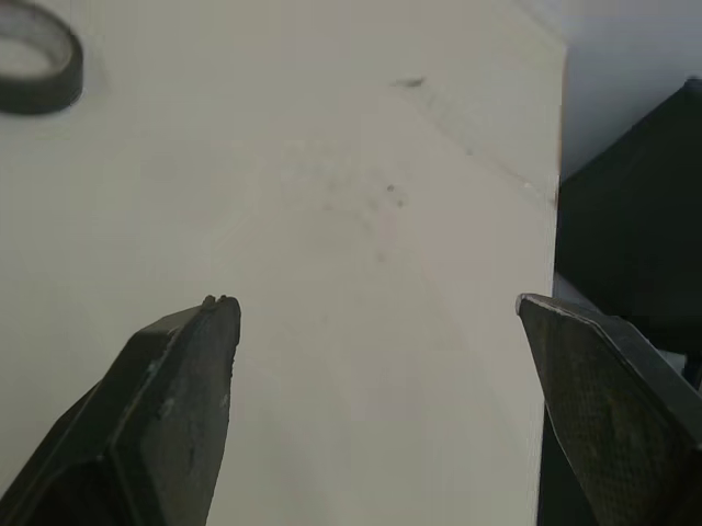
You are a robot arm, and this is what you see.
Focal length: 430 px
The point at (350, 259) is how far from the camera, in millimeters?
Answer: Approx. 202 millimeters.
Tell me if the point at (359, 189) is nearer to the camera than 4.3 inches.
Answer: No.
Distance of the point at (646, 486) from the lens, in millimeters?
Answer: Approx. 60 millimeters.
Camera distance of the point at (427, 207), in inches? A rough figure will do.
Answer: Approx. 10 inches.
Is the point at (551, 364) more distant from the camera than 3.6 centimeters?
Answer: Yes.
